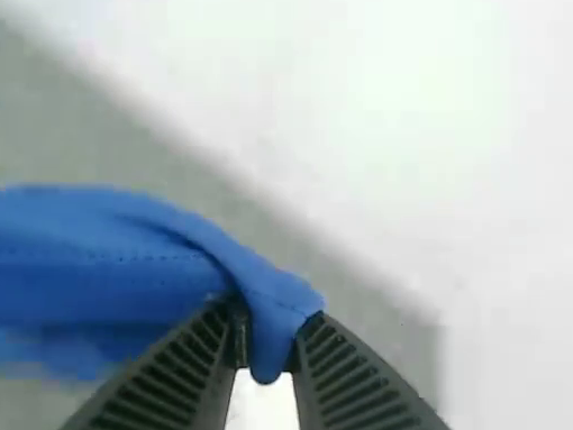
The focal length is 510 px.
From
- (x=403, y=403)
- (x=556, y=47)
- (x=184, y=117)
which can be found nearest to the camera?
(x=403, y=403)

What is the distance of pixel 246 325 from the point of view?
4.78 inches

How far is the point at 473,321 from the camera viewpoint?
2.146 feet

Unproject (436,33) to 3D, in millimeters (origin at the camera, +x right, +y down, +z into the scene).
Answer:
(129, -156, 439)

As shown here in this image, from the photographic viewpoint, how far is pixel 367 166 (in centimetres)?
54.9

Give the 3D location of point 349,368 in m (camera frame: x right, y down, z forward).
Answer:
(0.013, 0.031, 0.103)

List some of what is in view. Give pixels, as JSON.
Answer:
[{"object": "blue shirt", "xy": [69, 268]}]

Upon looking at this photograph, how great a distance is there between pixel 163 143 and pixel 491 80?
33.2cm

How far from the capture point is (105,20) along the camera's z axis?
49.5 cm

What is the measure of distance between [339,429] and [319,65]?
43.0cm

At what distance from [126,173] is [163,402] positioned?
45.2 centimetres

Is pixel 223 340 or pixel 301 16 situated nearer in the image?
pixel 223 340

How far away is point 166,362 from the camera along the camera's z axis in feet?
0.331

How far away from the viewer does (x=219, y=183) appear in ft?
1.894

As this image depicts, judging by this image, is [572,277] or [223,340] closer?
[223,340]

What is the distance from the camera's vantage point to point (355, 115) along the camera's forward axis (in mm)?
507

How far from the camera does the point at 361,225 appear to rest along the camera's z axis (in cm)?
60.8

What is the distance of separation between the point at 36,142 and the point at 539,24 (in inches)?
17.46
